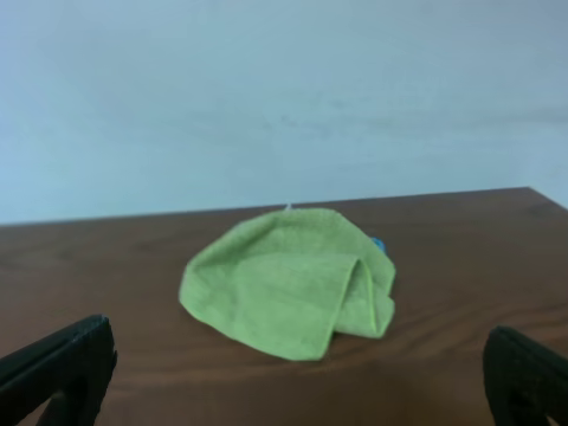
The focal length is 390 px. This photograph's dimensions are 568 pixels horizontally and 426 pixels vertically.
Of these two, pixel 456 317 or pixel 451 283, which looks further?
pixel 451 283

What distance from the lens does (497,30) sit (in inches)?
23.99

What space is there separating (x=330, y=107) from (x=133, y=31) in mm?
314

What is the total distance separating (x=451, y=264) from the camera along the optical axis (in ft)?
1.65

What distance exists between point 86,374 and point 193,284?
14.09 inches

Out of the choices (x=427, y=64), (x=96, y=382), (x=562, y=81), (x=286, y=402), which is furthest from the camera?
(x=562, y=81)

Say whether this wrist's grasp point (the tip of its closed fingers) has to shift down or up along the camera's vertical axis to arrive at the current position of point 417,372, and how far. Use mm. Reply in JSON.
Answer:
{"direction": "down", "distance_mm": 114}

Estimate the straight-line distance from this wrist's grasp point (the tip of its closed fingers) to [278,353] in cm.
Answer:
29.7

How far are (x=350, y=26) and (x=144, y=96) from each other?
33.2 cm

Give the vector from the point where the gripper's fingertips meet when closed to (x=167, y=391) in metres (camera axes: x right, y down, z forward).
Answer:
(-0.106, 0.124, 0.248)

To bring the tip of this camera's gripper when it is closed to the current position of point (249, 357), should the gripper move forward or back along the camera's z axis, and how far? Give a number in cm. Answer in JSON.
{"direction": "forward", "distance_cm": 27.8}

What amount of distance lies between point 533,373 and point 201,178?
2.020 feet

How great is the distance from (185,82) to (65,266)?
31.2 cm

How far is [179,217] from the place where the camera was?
63.7 cm

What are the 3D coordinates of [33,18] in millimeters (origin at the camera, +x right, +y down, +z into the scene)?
(-342, -266, 530)

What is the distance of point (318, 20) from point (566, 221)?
0.50 m

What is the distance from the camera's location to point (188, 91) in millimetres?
593

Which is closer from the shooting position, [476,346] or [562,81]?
[476,346]

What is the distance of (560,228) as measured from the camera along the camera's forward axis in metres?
0.57

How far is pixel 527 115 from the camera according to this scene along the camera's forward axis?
2.225 ft

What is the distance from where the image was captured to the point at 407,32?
593 mm

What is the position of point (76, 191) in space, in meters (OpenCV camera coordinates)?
(-0.341, -0.036, 0.640)

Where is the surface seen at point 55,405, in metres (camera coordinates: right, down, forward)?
(-0.049, 0.041, 0.083)

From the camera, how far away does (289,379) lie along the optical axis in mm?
350

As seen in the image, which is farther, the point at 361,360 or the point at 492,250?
the point at 492,250

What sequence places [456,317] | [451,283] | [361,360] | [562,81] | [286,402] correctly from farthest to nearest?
1. [562,81]
2. [451,283]
3. [456,317]
4. [361,360]
5. [286,402]

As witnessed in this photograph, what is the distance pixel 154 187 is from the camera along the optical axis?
651 millimetres
